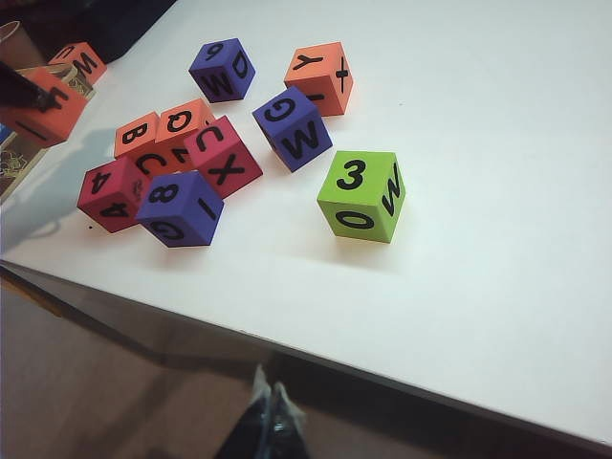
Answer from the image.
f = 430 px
Estimate the camera's range to the spot at pixel <71, 398>. In cm, please. Digits only.
132.5

Judging by depth only, is the spot at pixel <16, 316> nearer to the viewer than the spot at pixel <382, 37>?
No

Is the spot at pixel <188, 346> more remote from the camera than the spot at pixel <549, 196>?
Yes

How far into the scene is the spot at pixel <590, 281>, counting from the camera? In cm, please. Digits only.
27.7

Give an estimate of the distance between the spot at pixel <590, 281> and the spot at pixel <549, 196>. In cm, please. Digits only.
7.2

how far is it the spot at pixel <71, 398> to the spot at pixel <188, 346>
In cm, please. Digits only.
40.8

